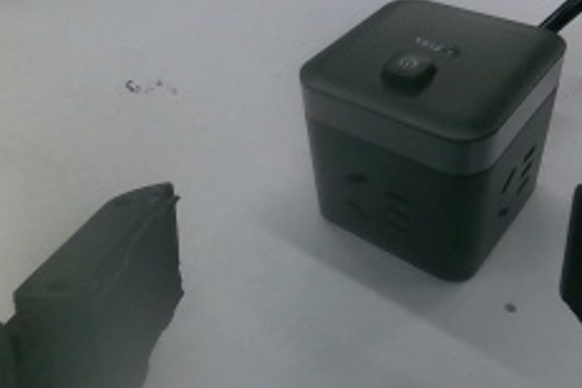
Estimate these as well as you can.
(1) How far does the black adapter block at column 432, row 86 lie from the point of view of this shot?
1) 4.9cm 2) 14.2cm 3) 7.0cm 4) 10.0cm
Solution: 2) 14.2cm
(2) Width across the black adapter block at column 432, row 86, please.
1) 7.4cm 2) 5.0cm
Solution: 1) 7.4cm
